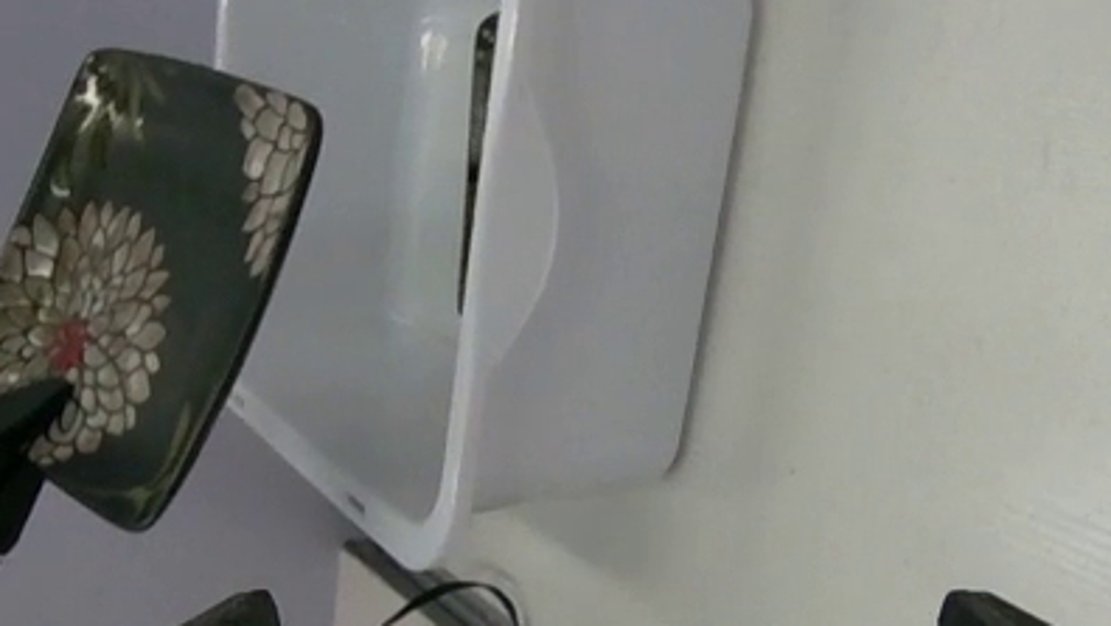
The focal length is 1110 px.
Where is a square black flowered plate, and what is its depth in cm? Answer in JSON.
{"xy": [144, 245], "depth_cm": 48.8}
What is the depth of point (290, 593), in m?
0.91
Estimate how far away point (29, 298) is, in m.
0.52
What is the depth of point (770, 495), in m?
0.51
